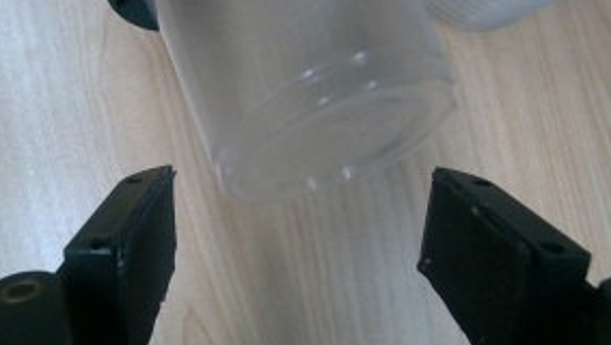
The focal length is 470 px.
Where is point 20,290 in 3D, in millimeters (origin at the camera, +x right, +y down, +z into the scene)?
(-40, 16, 61)

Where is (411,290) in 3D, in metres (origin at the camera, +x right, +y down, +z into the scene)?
(0.046, 0.052, 0.212)

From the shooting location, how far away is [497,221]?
83 mm

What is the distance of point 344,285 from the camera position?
0.671 ft

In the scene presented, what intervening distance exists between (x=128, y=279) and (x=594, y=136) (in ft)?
0.76

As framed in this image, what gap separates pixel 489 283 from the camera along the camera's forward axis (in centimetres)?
8.3

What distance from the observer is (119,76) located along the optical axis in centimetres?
18.2

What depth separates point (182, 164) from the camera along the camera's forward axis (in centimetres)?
18.8

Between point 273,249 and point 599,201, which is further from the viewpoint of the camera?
point 599,201

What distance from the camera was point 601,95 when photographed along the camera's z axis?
234mm

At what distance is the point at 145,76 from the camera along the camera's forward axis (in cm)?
18.5

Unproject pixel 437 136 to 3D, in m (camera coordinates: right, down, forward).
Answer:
(0.057, -0.016, 0.214)

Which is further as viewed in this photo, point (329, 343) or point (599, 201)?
point (599, 201)

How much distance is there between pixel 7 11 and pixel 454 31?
0.19 meters

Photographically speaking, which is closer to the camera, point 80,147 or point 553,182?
point 80,147

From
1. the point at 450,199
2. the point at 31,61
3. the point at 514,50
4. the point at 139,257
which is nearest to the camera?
the point at 139,257

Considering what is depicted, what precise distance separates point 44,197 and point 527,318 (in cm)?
17.1

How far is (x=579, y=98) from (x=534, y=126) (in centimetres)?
2.7

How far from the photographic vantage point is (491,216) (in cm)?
8.5

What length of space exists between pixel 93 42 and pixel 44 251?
0.09 metres

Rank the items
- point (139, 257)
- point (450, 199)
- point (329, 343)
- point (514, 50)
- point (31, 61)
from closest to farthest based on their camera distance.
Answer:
point (139, 257) → point (450, 199) → point (31, 61) → point (329, 343) → point (514, 50)

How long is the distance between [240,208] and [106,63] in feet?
0.26

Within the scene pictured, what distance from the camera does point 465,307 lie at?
9.0cm
